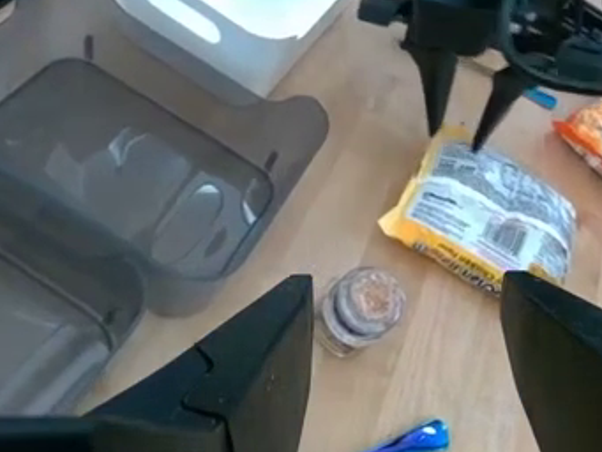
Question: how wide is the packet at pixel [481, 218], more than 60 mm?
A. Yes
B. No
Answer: A

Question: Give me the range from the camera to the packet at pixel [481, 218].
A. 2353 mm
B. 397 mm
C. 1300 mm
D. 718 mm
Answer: B

